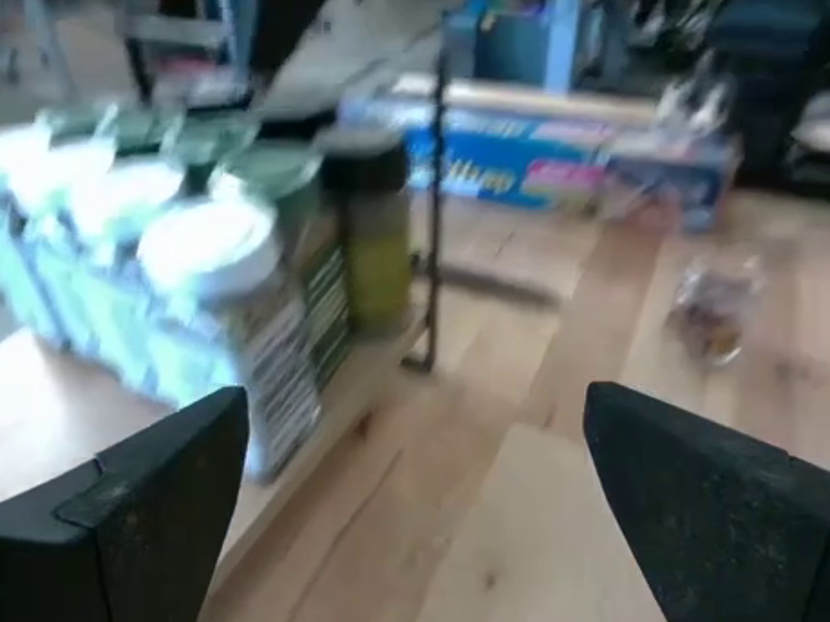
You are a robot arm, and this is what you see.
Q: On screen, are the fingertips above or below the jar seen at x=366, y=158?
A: In the picture, the fingertips are below the jar seen at x=366, y=158.
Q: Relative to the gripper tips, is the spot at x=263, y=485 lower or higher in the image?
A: The spot at x=263, y=485 is lower in the image.
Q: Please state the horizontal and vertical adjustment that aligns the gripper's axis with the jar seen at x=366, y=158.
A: It's 0.7cm to the left and 3.1cm up.
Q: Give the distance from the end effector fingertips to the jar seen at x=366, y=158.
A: Distance is 15.9cm.
